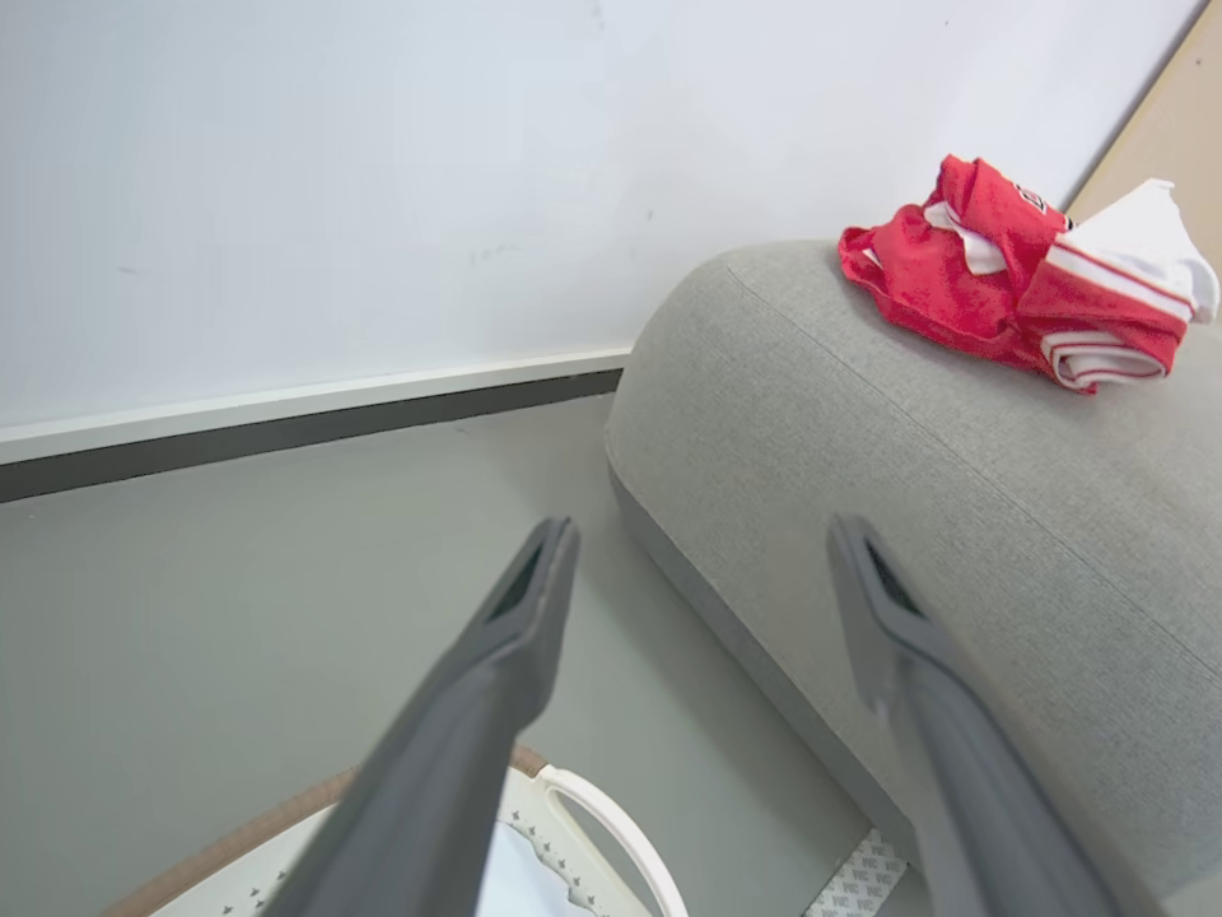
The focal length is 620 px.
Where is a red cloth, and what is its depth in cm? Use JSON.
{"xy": [1034, 313], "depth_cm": 40.6}
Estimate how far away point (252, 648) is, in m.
0.47
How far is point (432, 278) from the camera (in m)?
0.59
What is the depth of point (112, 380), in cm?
47.6
